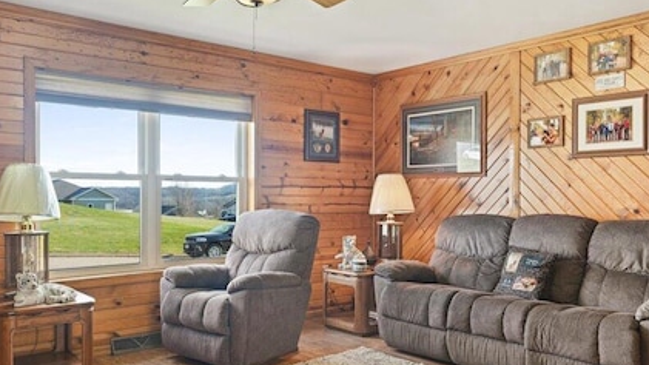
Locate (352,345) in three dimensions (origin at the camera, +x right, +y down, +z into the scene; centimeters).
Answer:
(21, 125, 432)

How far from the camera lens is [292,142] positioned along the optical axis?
5.28m

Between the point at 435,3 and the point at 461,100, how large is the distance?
1.54m

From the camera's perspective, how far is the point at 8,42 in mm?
3686

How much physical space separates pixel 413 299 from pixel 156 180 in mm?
2179

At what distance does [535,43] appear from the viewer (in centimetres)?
457

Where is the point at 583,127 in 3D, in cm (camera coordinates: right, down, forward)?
(192, -41, 430)

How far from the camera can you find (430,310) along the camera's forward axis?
12.6 feet

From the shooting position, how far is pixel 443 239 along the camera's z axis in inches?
182

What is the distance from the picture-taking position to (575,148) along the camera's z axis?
4.33 meters

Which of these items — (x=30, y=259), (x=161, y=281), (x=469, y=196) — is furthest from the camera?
(x=469, y=196)

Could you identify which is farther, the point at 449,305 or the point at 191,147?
the point at 191,147

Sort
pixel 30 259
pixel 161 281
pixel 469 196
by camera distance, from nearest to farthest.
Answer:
1. pixel 30 259
2. pixel 161 281
3. pixel 469 196

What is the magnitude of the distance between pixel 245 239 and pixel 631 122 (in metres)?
2.90

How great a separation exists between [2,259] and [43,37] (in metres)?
1.51

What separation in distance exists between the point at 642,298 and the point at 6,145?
13.4 feet

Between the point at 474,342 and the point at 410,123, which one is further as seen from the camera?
the point at 410,123

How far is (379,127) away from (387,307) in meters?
2.29

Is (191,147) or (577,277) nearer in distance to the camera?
(577,277)

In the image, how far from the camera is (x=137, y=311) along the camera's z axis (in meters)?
4.24

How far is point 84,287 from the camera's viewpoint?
3970 mm

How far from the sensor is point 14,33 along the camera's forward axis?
371cm

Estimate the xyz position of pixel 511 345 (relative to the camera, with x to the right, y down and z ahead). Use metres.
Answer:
(1.12, 0.98, 3.42)
